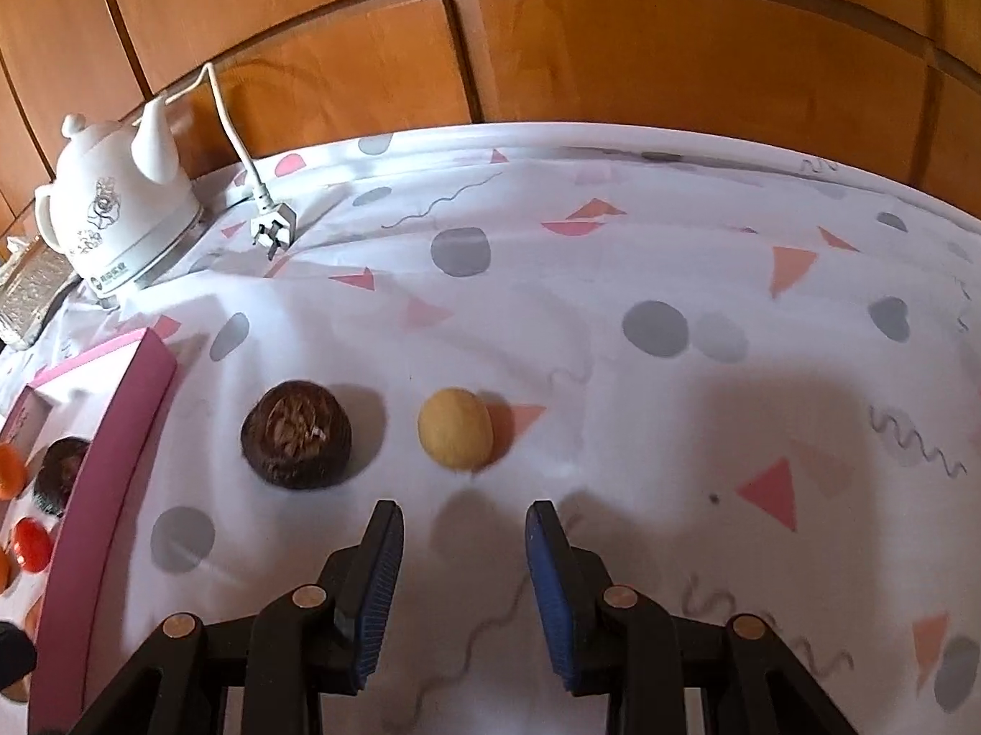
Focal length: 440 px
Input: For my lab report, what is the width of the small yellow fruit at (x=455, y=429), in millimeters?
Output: I'd put it at 25 millimeters.
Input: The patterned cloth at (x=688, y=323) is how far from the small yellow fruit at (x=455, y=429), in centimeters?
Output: It comes to 11.6 centimeters.
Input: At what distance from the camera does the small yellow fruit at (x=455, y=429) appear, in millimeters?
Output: It's about 143 millimeters away.
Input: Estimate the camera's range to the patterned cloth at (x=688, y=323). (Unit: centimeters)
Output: Maybe 17.6 centimeters.
